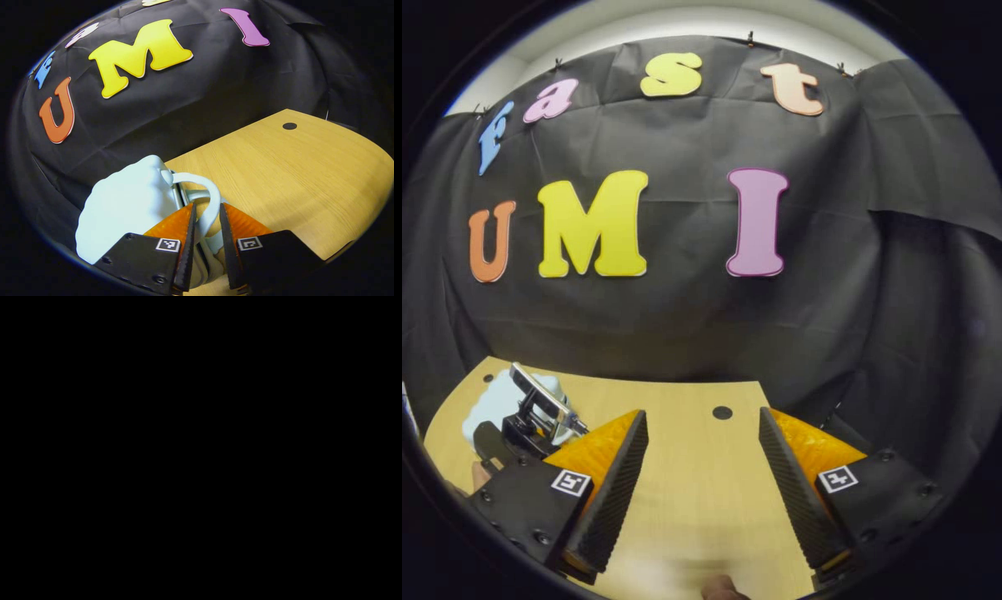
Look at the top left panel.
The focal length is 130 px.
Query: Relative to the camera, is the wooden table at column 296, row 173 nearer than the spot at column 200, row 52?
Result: yes
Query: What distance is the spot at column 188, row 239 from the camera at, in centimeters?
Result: 7.1
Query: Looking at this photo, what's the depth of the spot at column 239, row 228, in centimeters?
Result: 8.3
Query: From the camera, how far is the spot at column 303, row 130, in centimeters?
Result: 31.9
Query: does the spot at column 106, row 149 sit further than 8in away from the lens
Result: yes
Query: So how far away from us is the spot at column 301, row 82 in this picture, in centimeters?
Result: 41.2
